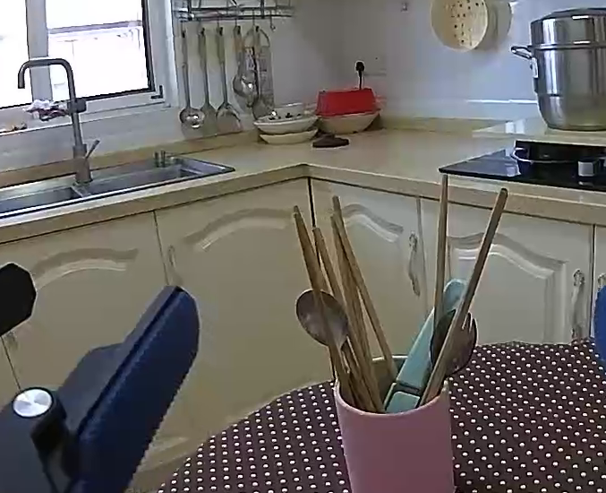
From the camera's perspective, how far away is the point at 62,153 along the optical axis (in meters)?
1.57

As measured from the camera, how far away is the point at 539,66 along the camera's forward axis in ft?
3.28

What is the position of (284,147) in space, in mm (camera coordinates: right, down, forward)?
(-62, -314, 1756)

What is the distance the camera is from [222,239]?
1336mm

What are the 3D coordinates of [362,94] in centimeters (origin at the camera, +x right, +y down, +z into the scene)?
(20.5, -52.6, 186.6)

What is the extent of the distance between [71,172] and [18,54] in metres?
0.43

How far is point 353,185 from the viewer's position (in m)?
1.28

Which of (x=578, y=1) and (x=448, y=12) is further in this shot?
(x=448, y=12)

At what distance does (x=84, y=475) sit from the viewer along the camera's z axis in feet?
0.27

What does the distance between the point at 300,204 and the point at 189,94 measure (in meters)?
0.64

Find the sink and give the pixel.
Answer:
(81,193)

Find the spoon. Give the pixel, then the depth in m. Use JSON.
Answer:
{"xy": [320, 311], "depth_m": 0.400}

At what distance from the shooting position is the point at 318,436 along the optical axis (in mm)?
499

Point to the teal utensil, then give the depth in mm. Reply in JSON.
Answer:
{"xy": [426, 354], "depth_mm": 388}

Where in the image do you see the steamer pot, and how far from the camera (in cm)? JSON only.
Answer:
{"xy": [596, 72], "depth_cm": 90.1}

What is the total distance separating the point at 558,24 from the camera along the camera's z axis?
3.015 ft

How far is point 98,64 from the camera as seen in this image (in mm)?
1703

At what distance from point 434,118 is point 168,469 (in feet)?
4.45

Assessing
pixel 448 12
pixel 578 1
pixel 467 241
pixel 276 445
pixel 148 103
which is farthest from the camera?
pixel 148 103

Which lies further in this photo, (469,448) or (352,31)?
(352,31)

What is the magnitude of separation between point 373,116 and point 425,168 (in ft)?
2.42
